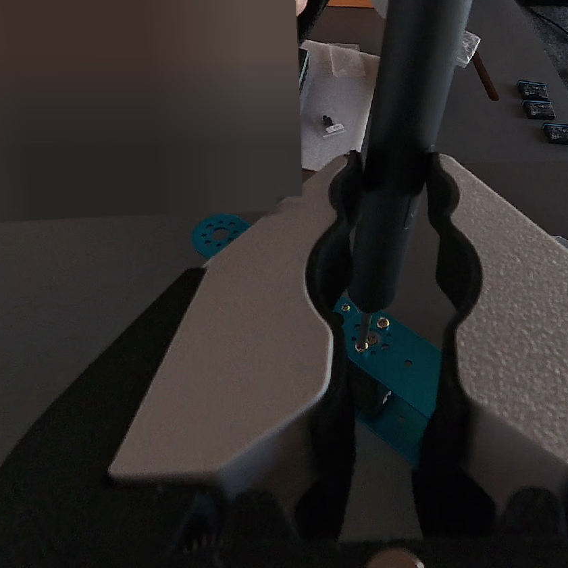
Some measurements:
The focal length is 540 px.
- Please compute the straight-line distance between the screw at [372, 338] and the point at [470, 337]. Tell me briefly.
- Approximately 14.4 cm.
- Which is closer to where the photo was taken from, the point at [512, 469] or the blue bracket at [398, 378]? Tell me briefly.
- Closer: the point at [512, 469]
- How far off is the screw at [372, 338] from whoever took this picture? Tell me briefly.
- 22.1 cm from the camera.
